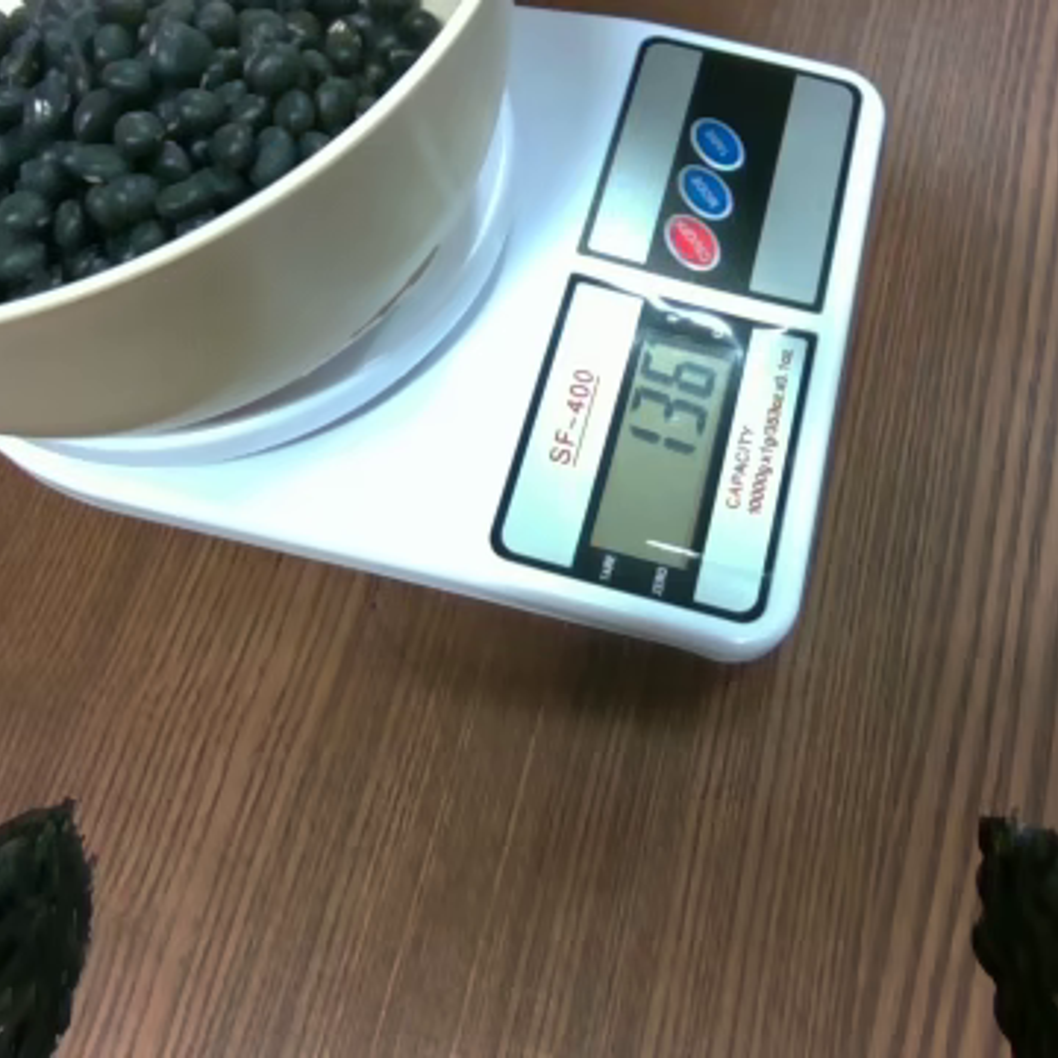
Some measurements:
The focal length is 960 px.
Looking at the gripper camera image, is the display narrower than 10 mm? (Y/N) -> N
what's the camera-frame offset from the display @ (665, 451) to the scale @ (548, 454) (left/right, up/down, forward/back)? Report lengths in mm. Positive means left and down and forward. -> [24, 1, -1]
